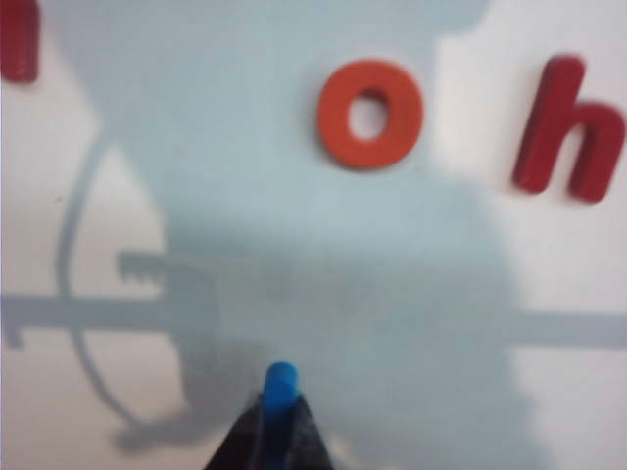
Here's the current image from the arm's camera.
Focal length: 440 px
[request] Could you estimate how far the point at [274, 66] is from the camera?
A: 0.022 m
B: 0.046 m
C: 0.010 m
D: 0.099 m
[reply] D
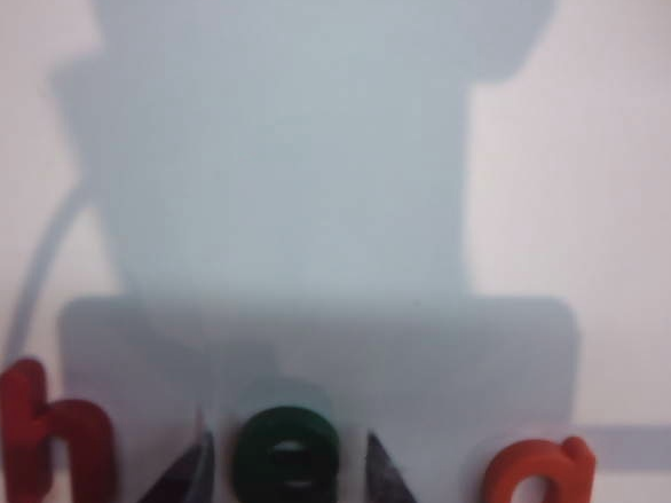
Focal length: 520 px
[request] Could you estimate how far the point at [488, 358] is from the camera?
A: 0.229 m
B: 0.107 m
C: 0.156 m
[reply] B
